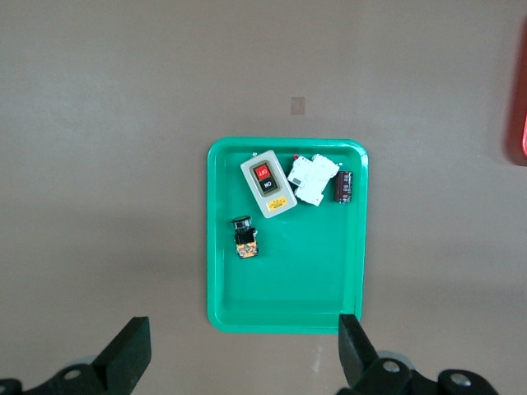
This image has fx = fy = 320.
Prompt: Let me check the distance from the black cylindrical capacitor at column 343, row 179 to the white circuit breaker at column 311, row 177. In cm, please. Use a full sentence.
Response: The white circuit breaker at column 311, row 177 lies at a distance from the black cylindrical capacitor at column 343, row 179 of about 5.4 centimetres.

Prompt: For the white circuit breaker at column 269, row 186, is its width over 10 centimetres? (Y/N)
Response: N.

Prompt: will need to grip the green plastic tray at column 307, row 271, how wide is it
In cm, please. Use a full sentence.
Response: The breadth of the green plastic tray at column 307, row 271 is about 26.2 centimetres.

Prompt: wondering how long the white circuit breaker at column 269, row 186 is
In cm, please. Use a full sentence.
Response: Judging from the image, the white circuit breaker at column 269, row 186 is about 9.8 centimetres long.

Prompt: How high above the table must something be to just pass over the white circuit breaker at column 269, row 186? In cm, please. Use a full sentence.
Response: The top of the white circuit breaker at column 269, row 186 is 5.3 centimetres above the table.

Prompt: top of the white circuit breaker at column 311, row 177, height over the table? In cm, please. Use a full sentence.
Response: Measured up from the table, the highest point of the white circuit breaker at column 311, row 177 is at 3.6 centimetres.

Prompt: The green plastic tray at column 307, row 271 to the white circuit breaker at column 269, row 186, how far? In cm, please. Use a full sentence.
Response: From the green plastic tray at column 307, row 271 to the white circuit breaker at column 269, row 186 it is 17.6 centimetres.

